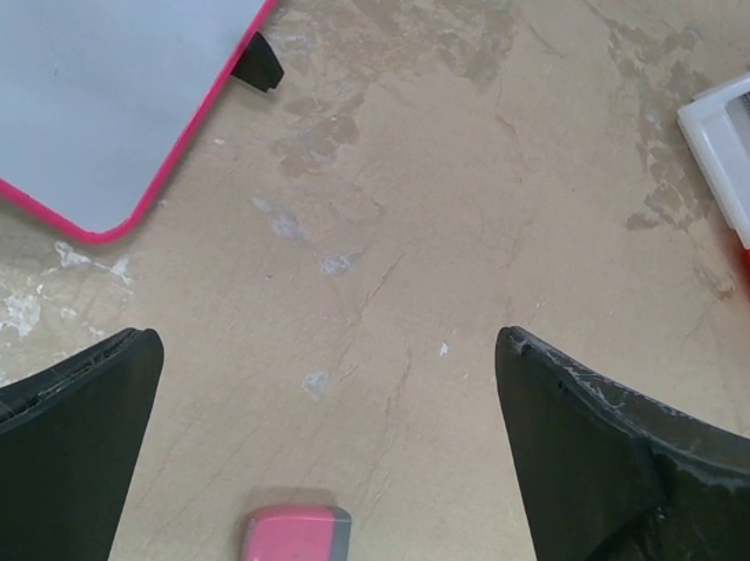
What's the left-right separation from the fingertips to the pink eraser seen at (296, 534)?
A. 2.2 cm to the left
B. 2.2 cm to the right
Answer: A
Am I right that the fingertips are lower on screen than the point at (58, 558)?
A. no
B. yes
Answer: A
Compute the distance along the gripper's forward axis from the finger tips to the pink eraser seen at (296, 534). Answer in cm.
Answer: 1.0 cm
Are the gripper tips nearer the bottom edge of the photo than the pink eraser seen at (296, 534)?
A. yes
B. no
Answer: B
